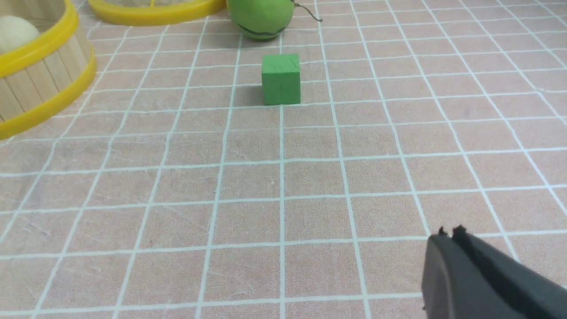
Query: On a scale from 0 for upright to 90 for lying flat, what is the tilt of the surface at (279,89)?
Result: 0°
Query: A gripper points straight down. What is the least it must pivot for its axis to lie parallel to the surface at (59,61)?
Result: 3°
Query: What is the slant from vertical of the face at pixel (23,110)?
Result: 4°
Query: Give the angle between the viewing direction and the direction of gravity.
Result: 48°
